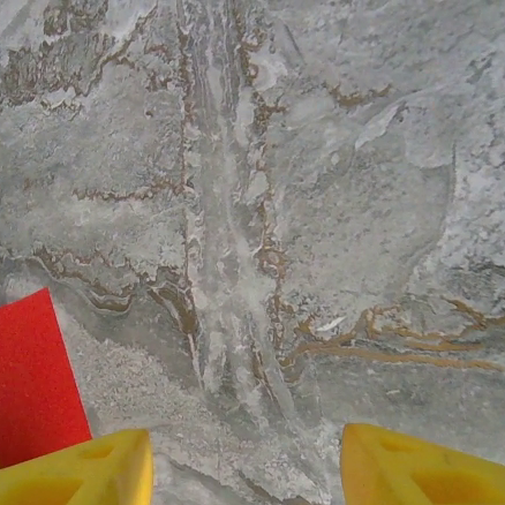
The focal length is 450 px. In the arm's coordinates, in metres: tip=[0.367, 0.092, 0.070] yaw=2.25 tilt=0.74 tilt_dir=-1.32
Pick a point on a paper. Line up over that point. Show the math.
Paper: at (23, 375)
Where the gripper would land: (361, 372)
Error right in the picture ~ -0.201 m
Error up in the picture ~ -0.043 m
Picture right, in the arm's axes = (cos(yaw), sin(yaw)) = (cos(2.25), sin(2.25)) = (-0.628, 0.778)
Picture up, in the arm's axes = (-sin(yaw), cos(yaw)) = (-0.778, -0.628)
Move = error right * picture right + error up * picture up = -0.201 * (-0.628, 0.778) + (-0.043) * (-0.778, -0.628) = (0.160, -0.129) m
New position = tip + move = (0.367, 0.092) + (0.160, -0.129) = (0.527, -0.037) m
Distance to move = sqrt(0.160**2 + (-0.129)**2) = 0.206 m
Lined up before the move (within 0.02 m)? 0.206 >= 0.02, so no
